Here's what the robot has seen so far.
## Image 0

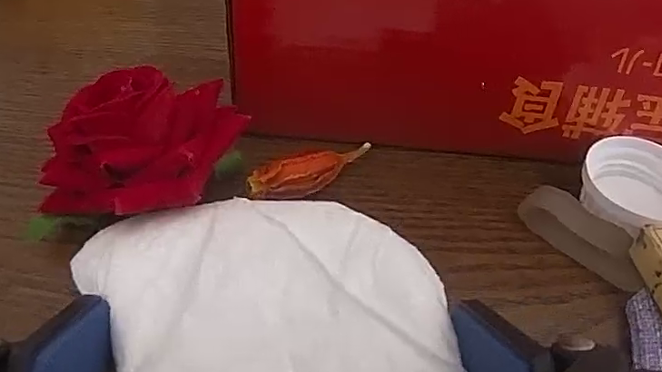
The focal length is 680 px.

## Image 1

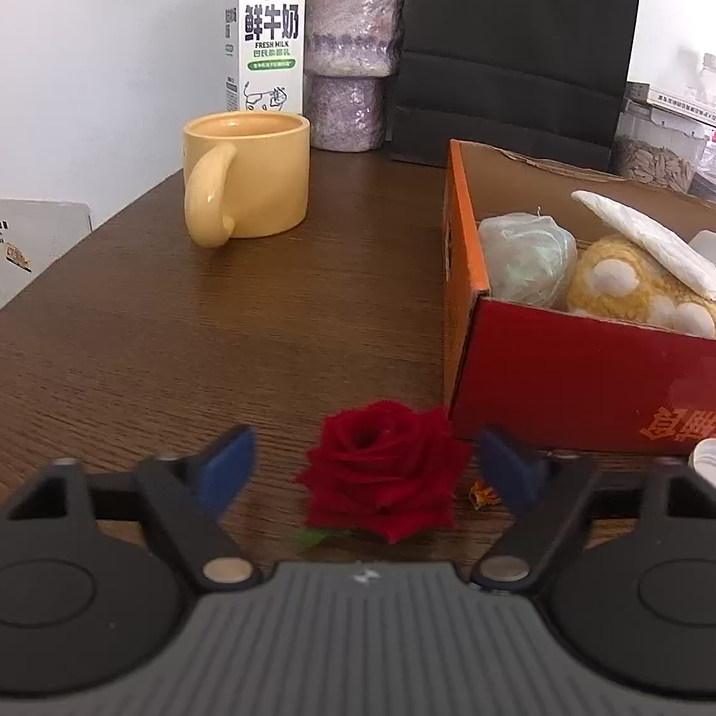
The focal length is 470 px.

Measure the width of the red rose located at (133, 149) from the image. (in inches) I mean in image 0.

2.1 in.

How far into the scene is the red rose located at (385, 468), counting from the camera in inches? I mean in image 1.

5.5 in.

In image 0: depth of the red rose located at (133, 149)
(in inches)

6.9 in.

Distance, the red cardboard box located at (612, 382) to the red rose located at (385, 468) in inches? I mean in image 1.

3.6 in.

